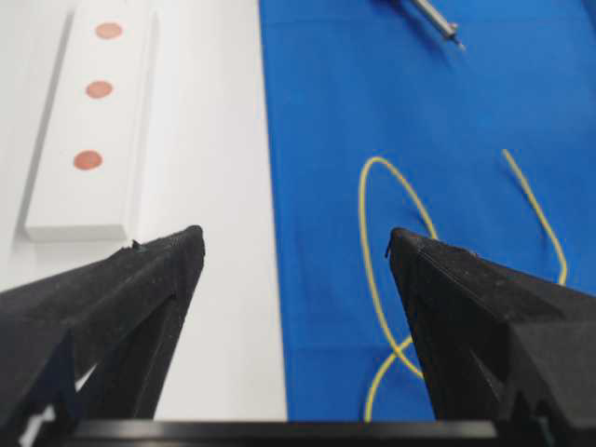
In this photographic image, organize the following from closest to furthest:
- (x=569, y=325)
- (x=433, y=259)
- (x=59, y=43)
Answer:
(x=569, y=325)
(x=433, y=259)
(x=59, y=43)

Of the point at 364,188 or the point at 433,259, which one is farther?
the point at 364,188

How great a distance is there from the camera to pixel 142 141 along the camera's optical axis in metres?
0.41

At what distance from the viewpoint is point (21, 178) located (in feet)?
1.25

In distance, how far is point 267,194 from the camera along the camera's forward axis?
1.298 feet

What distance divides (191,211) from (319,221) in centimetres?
8.4

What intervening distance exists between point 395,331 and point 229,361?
96 mm

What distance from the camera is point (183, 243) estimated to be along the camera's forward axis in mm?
136

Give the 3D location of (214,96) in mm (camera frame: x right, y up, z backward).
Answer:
(-55, 93, -447)

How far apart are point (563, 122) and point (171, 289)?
0.41m

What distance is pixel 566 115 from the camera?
1.496ft

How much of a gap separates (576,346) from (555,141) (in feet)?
1.33

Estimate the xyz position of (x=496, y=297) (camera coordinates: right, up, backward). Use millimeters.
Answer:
(33, -12, -92)

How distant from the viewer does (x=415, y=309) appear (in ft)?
0.45

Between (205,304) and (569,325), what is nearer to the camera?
(569,325)

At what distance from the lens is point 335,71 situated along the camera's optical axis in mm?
476

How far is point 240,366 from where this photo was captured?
32.1cm
